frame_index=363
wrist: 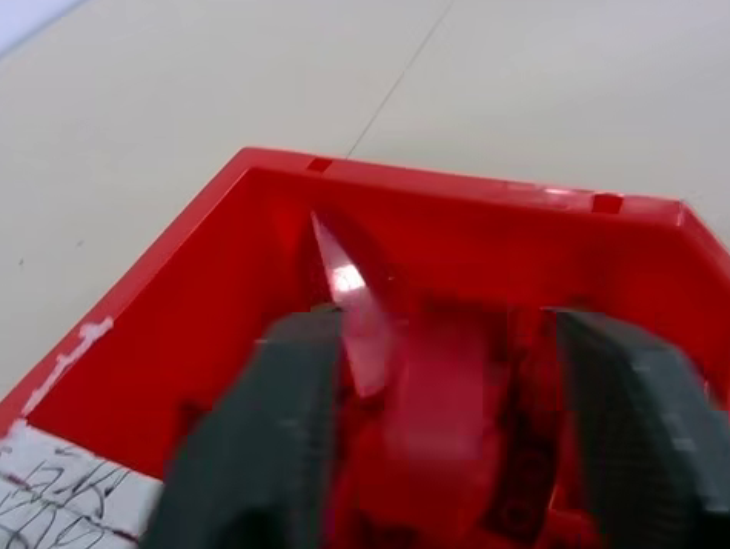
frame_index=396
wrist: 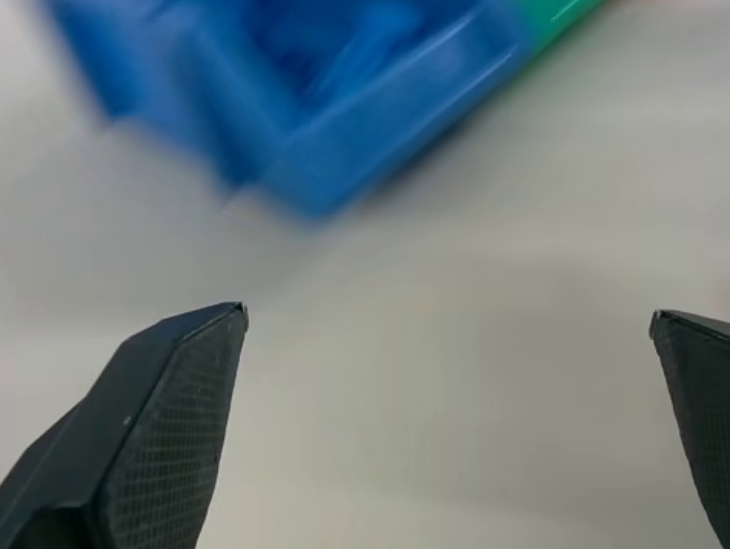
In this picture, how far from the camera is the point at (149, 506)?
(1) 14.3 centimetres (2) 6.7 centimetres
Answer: (2)
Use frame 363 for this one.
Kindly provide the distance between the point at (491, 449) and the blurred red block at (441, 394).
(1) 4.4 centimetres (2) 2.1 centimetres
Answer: (2)
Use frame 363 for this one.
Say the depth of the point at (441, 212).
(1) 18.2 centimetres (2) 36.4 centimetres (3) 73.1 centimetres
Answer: (1)
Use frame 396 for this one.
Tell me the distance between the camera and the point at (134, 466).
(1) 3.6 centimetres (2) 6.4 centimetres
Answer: (2)
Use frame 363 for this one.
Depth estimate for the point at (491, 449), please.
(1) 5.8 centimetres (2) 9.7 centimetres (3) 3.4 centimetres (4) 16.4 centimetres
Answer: (4)
